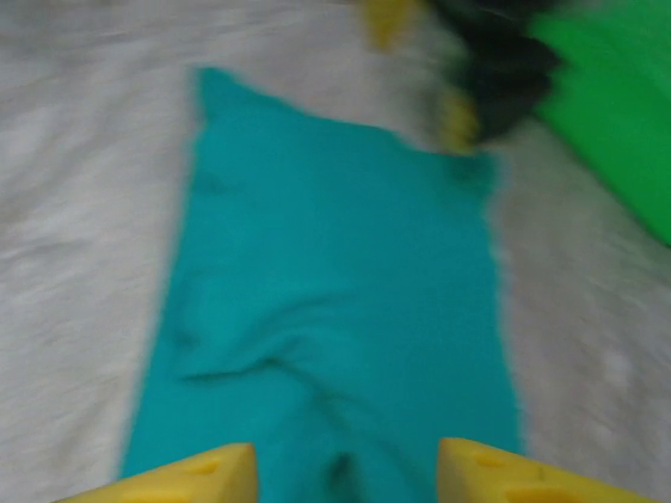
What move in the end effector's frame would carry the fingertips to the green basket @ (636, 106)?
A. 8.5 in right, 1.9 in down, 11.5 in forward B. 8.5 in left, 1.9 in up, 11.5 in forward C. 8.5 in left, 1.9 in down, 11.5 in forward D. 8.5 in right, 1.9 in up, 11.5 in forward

D. 8.5 in right, 1.9 in up, 11.5 in forward

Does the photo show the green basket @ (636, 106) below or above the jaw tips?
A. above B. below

A. above

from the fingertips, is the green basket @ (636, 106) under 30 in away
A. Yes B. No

A. Yes

